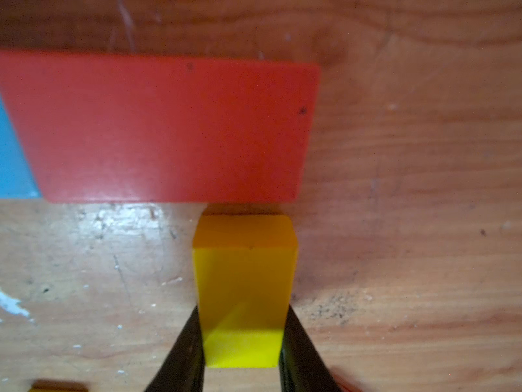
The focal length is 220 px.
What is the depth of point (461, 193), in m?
0.08
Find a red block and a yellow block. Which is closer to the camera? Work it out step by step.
Red block: at (100, 100), depth ≈ 4.3 cm
Yellow block: at (235, 327), depth ≈ 7.6 cm
Compare the depths: 4.3 < 7.6
Closer: red block
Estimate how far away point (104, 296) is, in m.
0.09
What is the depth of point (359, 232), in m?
0.08
